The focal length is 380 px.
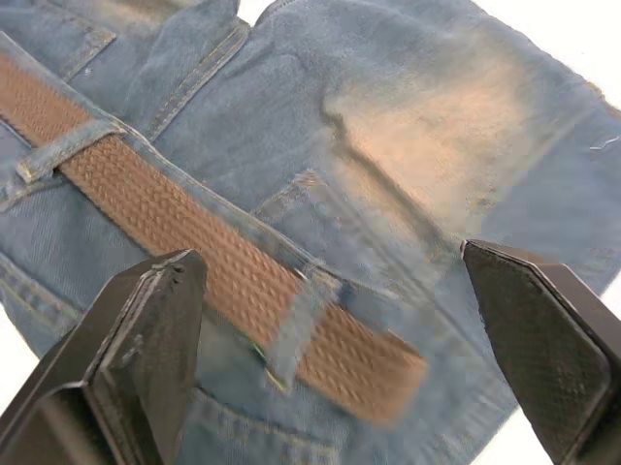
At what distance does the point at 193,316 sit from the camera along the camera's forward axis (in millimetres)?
90

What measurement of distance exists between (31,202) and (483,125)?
0.240 meters

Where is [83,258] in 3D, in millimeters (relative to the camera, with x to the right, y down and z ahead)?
(-88, 12, 146)

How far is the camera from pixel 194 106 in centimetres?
20.4

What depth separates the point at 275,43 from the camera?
0.731 ft

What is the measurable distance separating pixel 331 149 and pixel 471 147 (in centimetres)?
8.6

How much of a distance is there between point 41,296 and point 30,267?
12mm

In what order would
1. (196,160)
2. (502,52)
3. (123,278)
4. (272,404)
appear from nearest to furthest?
(123,278), (272,404), (196,160), (502,52)

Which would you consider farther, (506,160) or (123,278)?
(506,160)

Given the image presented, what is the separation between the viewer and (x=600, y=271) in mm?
196

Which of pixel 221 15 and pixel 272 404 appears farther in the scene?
pixel 221 15

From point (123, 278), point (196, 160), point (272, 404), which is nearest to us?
point (123, 278)

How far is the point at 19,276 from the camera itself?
0.465 ft

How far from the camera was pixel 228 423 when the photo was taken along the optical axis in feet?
0.426

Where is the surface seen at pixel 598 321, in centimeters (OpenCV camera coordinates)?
(4.6, 1.5, 5.9)

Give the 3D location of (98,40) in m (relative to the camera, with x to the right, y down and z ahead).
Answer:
(-0.122, -0.109, 0.217)

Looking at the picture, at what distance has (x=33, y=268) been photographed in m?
0.142

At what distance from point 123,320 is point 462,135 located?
0.216 m

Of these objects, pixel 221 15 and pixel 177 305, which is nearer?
pixel 177 305

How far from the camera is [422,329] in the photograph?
0.517ft

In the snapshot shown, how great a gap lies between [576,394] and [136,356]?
7.2cm

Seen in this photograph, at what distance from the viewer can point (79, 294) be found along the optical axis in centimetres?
14.1

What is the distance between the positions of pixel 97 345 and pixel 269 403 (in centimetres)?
8.6
